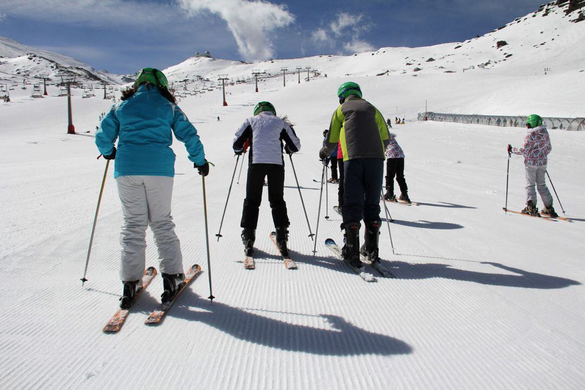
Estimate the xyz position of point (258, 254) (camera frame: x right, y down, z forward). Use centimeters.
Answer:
(-45, 78, 425)

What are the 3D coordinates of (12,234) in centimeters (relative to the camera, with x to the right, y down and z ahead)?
(-387, 55, 448)

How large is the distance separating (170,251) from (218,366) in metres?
1.14

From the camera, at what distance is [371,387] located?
190 centimetres

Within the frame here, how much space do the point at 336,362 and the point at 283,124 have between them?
2.85m

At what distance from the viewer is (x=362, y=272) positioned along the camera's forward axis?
354 cm

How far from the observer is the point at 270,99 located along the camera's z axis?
2277 inches

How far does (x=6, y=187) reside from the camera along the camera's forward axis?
7.98 metres

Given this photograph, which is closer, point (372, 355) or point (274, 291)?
point (372, 355)

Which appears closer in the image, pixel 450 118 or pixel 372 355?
pixel 372 355

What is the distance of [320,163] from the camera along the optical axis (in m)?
15.0

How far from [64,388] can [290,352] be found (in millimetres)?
1352

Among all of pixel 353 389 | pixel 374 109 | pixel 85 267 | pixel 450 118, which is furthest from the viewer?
pixel 450 118

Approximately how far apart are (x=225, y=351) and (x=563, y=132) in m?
26.7

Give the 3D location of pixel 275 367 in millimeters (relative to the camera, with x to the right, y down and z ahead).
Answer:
(-105, 1100, 2068)

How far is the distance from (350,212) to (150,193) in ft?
6.90

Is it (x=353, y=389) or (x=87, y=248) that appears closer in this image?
(x=353, y=389)

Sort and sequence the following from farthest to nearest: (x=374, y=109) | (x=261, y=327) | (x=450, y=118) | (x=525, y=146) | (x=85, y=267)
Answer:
(x=450, y=118) > (x=525, y=146) > (x=374, y=109) > (x=85, y=267) > (x=261, y=327)

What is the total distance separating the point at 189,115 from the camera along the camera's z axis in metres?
47.2

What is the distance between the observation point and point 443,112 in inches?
1658

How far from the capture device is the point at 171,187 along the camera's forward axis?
9.21 ft

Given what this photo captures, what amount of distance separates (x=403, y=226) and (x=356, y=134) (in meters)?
2.82

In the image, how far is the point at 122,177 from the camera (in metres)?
2.65
